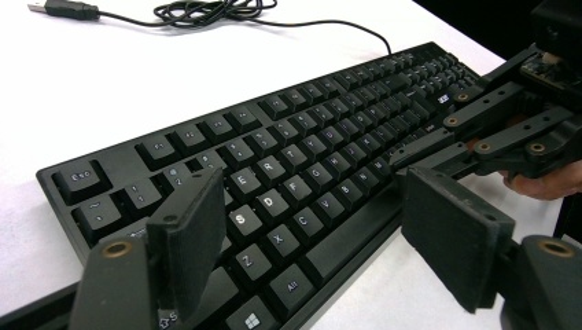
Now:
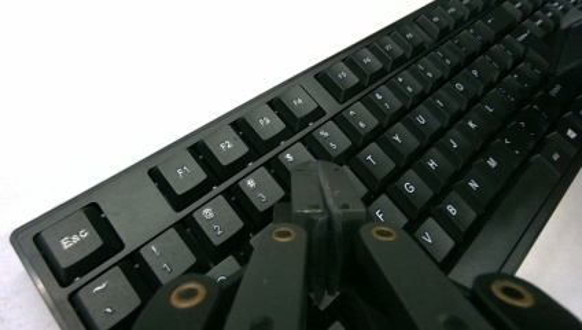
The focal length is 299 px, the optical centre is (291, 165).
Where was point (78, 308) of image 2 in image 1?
[77, 217]
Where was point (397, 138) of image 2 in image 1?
[311, 143]
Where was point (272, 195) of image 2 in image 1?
[218, 166]
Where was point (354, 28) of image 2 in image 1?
[294, 81]
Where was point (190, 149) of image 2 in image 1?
[165, 135]
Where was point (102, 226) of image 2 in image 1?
[100, 172]
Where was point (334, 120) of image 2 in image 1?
[267, 128]
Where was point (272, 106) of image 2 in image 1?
[225, 116]
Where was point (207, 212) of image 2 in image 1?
[173, 171]
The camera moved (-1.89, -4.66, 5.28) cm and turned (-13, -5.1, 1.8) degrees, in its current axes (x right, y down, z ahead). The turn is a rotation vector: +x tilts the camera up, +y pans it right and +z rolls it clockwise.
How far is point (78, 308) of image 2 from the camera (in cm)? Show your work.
Match in image 1: (77, 217)
Lens distortion: small
Without the rotation = (77, 217) rotated by (13, 5.1, -1.8) degrees = (118, 153)
Shift in y = 153 - 308 = -155 px
Pixels from centre = 153 - 165 = -12 px
Depth = (focal length * move down - pixels from centre * move ahead) / shift = (299 * (-4.66) - (-12) * 5.28) / (-155) = (-1393.34 - (-63.36)) / (-155) = -1329.98 / (-155) = 8.6 cm
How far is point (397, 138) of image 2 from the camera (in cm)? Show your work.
Match in image 1: (311, 143)
Lens distortion: small
Without the rotation = (311, 143) rotated by (13, 5.1, -1.8) degrees = (338, 71)
Shift in y = 71 - 138 = -67 px
Pixels from centre = 71 - 165 = -94 px
Depth = (focal length * move down - pixels from centre * move ahead) / shift = (299 * (-4.66) - (-94) * 5.28) / (-67) = (-1393.34 - (-496.32)) / (-67) = -897.02 / (-67) = 13.4 cm
